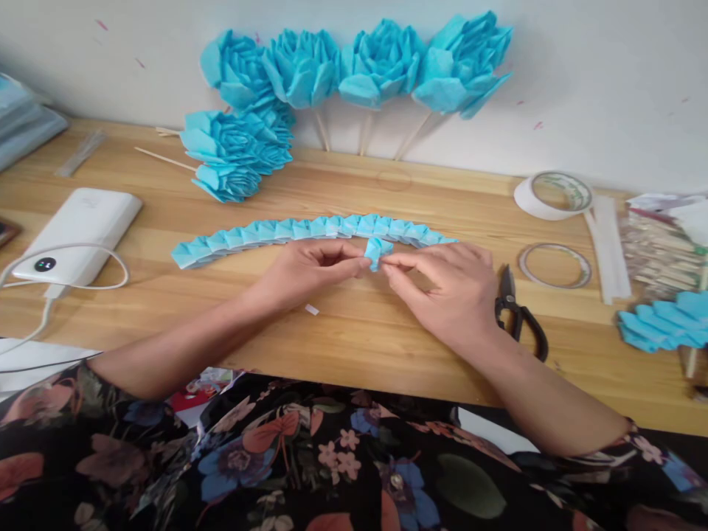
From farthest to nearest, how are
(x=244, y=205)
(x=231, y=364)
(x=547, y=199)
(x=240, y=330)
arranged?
(x=547, y=199), (x=244, y=205), (x=231, y=364), (x=240, y=330)

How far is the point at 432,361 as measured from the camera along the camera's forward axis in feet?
0.832

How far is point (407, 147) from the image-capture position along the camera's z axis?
0.322 m

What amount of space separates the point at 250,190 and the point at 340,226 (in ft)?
0.418

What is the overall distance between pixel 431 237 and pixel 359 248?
0.120 m

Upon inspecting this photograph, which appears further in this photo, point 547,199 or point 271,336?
point 547,199

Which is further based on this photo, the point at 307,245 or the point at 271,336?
the point at 271,336

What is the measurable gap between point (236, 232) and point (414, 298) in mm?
225

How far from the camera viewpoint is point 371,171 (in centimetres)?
33.5

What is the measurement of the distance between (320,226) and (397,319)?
173 mm

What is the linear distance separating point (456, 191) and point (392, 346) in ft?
0.934

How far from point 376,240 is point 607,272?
31.6 centimetres

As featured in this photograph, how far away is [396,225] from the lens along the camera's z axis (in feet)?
0.958

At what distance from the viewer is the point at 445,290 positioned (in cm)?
18.0

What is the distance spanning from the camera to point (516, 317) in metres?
0.279

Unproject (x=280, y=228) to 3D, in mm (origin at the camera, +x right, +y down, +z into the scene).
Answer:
(-91, -61, 277)

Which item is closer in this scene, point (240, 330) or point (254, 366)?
point (240, 330)

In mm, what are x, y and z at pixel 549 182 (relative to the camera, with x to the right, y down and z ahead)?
(282, -161, 357)

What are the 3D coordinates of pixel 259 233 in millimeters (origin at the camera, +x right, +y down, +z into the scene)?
(-115, -51, 270)

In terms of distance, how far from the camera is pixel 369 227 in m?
0.290

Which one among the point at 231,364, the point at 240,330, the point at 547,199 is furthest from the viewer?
the point at 547,199

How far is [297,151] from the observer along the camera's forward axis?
0.330 metres

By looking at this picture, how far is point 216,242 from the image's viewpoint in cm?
26.1
